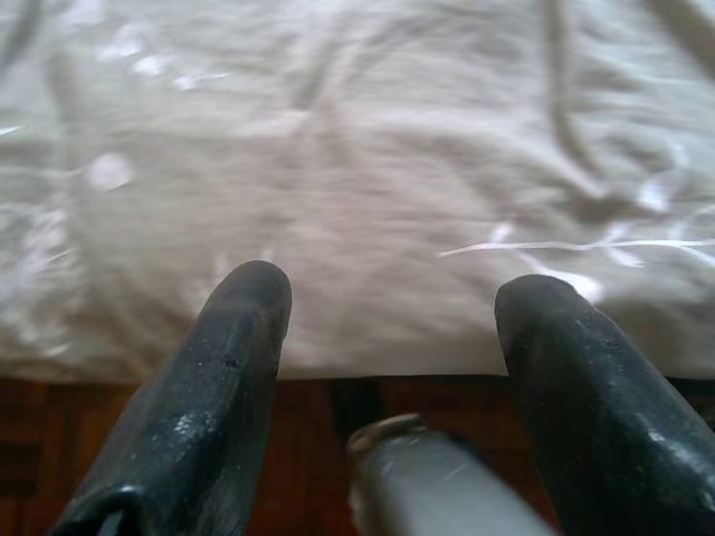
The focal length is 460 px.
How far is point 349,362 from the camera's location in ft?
0.884

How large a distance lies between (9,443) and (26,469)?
56 millimetres

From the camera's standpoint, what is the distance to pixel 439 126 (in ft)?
0.854

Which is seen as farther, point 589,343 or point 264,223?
point 264,223

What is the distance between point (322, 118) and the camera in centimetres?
26.1

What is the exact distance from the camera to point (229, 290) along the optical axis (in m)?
0.082

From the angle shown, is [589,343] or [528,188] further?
[528,188]

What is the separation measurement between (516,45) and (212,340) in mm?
274

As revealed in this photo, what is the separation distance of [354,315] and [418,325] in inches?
1.47

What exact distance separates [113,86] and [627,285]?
31.9cm

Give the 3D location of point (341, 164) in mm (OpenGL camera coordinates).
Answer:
(-9, 59, -258)

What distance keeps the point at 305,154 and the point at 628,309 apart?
0.682 feet

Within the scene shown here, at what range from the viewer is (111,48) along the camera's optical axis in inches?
10.31

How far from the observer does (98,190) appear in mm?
255

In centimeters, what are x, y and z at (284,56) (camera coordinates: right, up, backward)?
(-4.3, 12.5, -26.5)

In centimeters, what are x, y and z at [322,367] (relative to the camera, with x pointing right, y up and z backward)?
(-2.1, -6.1, -27.0)

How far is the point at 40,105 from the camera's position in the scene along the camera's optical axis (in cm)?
25.9

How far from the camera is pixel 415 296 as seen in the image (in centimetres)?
25.5

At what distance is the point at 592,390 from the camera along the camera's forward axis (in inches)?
2.50

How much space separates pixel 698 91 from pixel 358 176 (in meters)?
0.215
